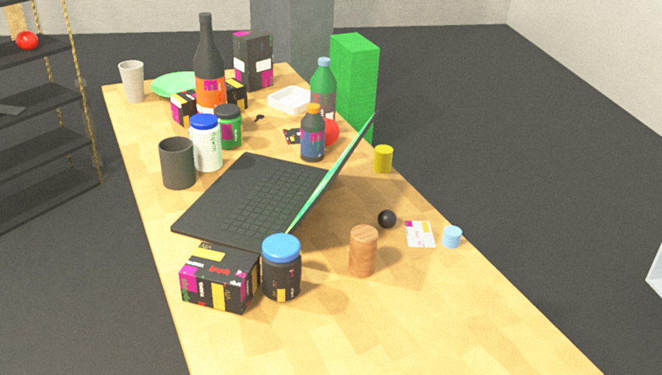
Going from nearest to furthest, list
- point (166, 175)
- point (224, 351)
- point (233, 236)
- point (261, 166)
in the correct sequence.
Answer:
point (224, 351) < point (233, 236) < point (166, 175) < point (261, 166)

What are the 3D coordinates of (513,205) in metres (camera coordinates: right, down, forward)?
(0.886, 0.089, 2.836)

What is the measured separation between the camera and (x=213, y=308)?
99.4 cm

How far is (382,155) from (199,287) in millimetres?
564

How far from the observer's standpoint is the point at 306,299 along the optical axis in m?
1.023

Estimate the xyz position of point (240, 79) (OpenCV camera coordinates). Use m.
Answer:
(-0.272, -0.324, 1.747)

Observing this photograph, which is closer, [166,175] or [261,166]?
[166,175]

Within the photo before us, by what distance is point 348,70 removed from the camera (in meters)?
2.880

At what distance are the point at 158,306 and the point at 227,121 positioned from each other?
3.489 ft

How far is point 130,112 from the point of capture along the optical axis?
1598mm

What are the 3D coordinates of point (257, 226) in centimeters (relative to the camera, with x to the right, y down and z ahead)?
(-14.8, 7.9, 117.1)

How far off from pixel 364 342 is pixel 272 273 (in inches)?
7.40

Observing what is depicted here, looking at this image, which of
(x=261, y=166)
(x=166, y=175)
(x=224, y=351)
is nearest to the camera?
(x=224, y=351)

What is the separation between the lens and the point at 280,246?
0.979 metres

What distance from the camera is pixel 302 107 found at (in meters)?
1.637

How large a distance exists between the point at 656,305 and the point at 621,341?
0.955 feet

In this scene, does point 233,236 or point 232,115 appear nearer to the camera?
point 233,236

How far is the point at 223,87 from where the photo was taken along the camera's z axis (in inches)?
57.82

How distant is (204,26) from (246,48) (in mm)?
288

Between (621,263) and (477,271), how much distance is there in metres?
1.706

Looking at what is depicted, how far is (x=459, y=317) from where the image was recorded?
3.286 ft

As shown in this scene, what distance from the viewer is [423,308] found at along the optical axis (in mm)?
1015
